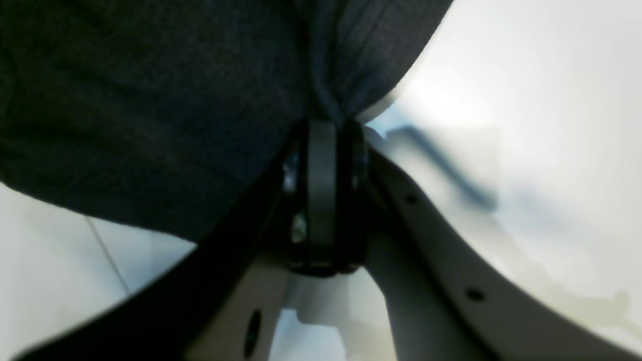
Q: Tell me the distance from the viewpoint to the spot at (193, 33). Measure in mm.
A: About 110 mm
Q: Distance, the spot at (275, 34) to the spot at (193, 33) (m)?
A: About 0.027 m
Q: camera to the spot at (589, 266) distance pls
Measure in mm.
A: About 127 mm
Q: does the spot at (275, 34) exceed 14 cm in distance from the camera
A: No
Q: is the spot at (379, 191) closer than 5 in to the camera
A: Yes
